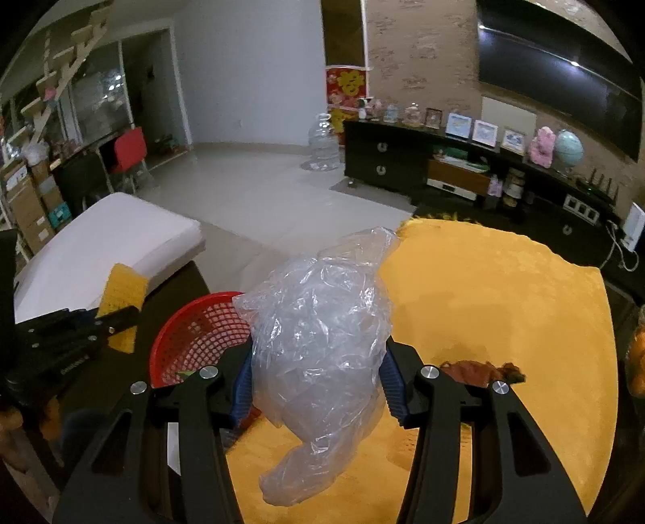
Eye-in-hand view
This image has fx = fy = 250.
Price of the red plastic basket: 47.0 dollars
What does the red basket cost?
The red basket costs 47.0 dollars.

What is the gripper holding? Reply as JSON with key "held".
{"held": "clear plastic bag"}

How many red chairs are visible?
One red chair.

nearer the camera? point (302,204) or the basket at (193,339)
The basket at (193,339)

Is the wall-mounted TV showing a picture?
No, its screen is dark.

